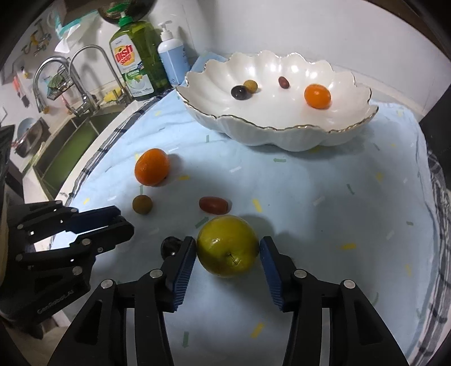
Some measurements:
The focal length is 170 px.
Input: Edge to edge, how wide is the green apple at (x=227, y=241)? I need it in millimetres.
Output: 43 mm.
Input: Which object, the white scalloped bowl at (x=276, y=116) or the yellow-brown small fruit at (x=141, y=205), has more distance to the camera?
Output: The white scalloped bowl.
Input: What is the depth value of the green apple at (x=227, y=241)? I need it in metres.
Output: 0.107 m.
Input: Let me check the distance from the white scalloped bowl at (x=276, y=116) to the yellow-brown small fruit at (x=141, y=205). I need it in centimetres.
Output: 21.4 cm.
